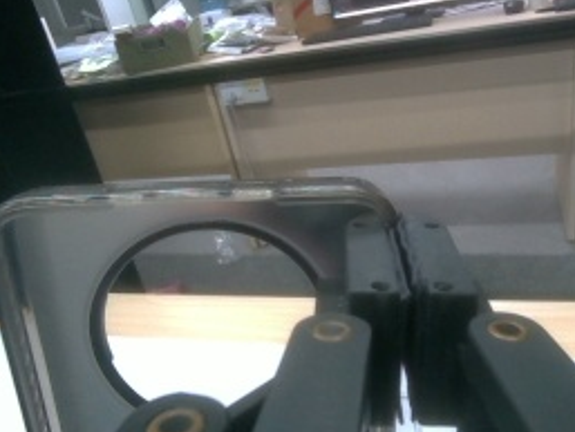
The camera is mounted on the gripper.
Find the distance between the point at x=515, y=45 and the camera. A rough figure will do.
approximately 1.3 m
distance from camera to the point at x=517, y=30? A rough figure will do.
approximately 1.3 m
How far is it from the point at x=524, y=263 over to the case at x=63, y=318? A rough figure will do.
approximately 1.6 m
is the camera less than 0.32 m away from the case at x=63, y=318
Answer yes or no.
yes
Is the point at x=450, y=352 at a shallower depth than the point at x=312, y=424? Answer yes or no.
no
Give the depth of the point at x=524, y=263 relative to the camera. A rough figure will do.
approximately 1.5 m
